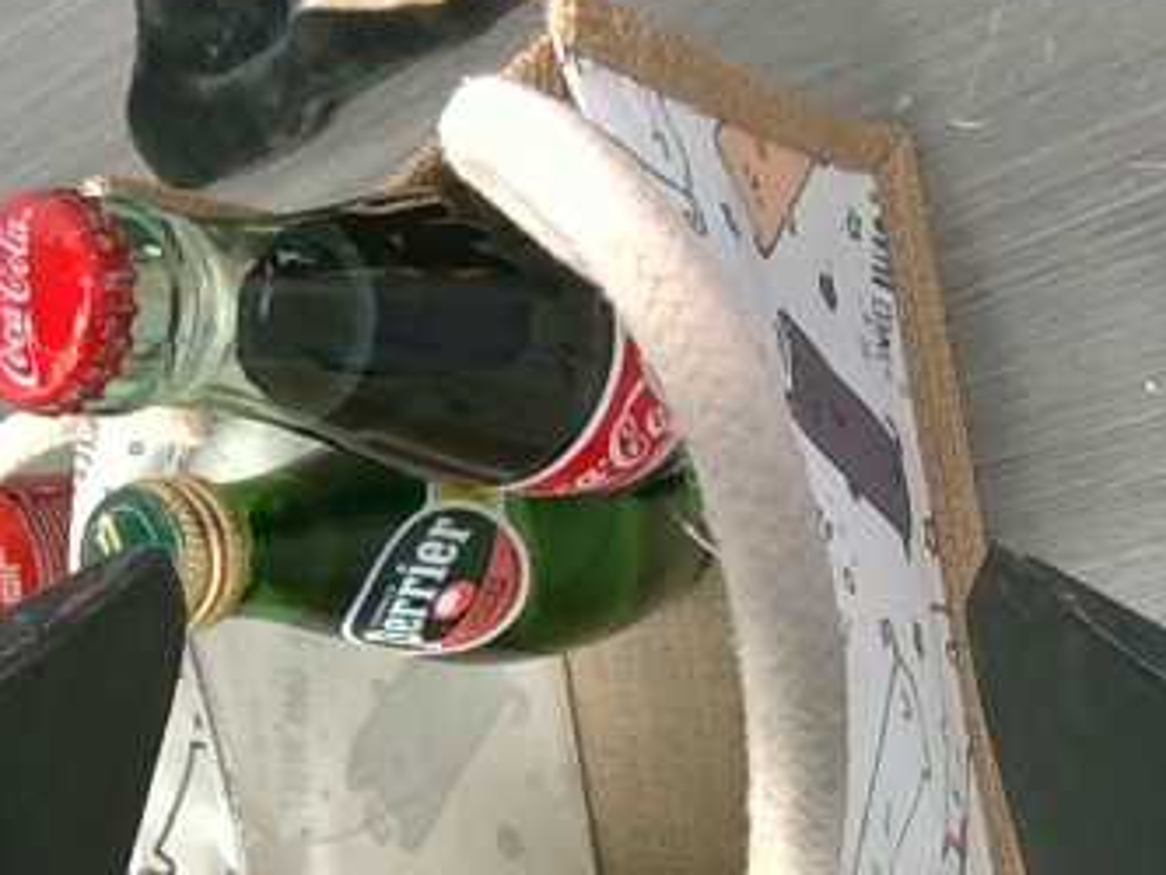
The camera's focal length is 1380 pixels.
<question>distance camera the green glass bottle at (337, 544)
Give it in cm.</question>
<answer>26.7 cm</answer>
